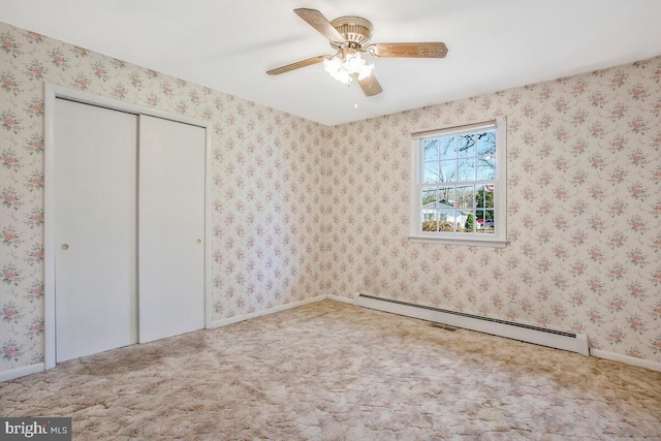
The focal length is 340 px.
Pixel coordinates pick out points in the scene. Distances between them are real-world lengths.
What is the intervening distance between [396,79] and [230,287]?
265cm

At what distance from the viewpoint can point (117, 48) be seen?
2.62m

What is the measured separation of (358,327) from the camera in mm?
3521

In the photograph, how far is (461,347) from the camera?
118 inches

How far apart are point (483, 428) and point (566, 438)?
405 mm

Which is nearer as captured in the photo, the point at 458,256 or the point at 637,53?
the point at 637,53

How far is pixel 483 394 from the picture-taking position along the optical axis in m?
2.22

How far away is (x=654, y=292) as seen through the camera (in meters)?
2.63

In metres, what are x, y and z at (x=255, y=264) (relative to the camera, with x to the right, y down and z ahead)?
(-0.85, 0.50, 3.88)

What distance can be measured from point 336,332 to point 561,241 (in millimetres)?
2222

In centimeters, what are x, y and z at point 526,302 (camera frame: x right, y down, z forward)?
(184, 77, 322)

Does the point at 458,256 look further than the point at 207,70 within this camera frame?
Yes

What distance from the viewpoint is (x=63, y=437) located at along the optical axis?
179cm

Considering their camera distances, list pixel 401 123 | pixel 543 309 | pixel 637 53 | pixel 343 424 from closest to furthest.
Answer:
1. pixel 343 424
2. pixel 637 53
3. pixel 543 309
4. pixel 401 123

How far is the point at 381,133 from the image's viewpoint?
167 inches

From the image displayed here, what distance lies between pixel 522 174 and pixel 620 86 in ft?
3.15

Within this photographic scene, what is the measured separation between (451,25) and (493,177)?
1722 millimetres

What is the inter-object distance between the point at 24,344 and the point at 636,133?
15.8 feet

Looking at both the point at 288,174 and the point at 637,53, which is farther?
the point at 288,174

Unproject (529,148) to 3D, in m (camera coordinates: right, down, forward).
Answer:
(1.86, -0.68, 3.21)

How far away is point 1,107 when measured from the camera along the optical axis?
231 centimetres

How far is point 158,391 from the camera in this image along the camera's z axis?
2.21 m

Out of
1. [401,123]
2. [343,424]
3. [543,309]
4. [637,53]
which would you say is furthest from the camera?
[401,123]
